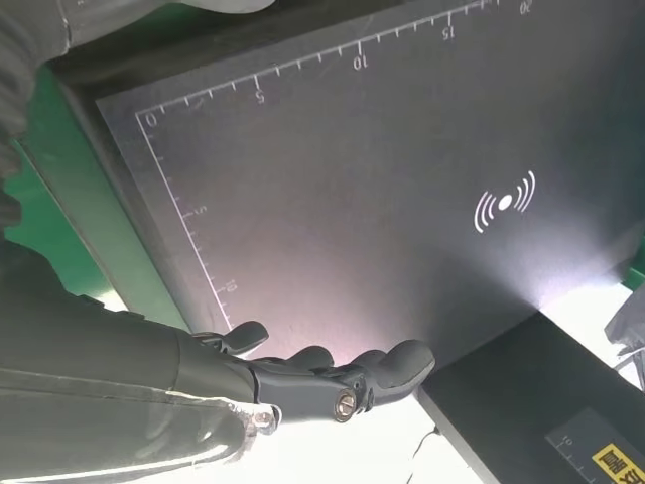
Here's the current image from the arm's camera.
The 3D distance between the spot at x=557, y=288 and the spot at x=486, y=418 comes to 15.4 cm.
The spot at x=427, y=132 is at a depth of 24.3 cm.
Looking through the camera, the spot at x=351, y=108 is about 21.2 cm away.
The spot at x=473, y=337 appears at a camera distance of 39.4 cm.
